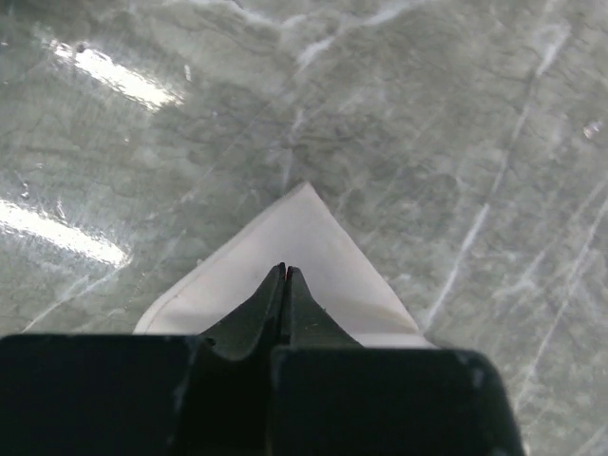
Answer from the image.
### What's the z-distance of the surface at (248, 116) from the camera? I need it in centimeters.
Roughly 17.7 centimeters.

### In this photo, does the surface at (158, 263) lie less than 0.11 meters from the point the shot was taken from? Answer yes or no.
No.

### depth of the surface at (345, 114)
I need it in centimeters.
Estimated at 19.0 centimeters.

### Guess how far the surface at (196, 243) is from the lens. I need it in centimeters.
About 18.7 centimeters.

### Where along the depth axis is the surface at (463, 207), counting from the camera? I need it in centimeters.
Close to 22.4 centimeters.

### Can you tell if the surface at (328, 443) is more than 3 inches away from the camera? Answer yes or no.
No.

